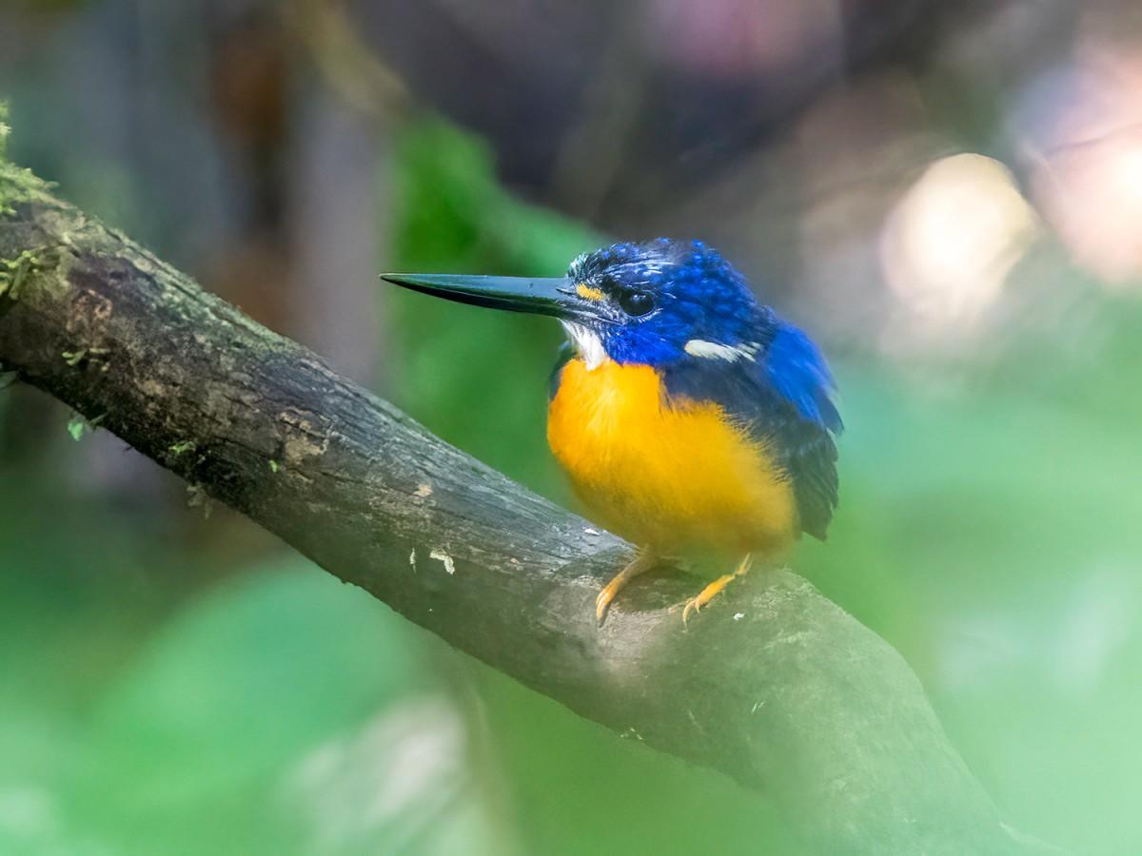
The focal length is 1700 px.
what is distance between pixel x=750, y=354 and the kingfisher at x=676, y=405 approx 1.8cm
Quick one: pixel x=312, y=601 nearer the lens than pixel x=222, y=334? no
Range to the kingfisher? About 27.0cm from the camera.
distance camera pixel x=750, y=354 Around 27.8cm.
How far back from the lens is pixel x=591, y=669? The camera is 26.9cm from pixel x=591, y=669.
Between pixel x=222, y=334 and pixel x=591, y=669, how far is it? Approximately 8.1cm.
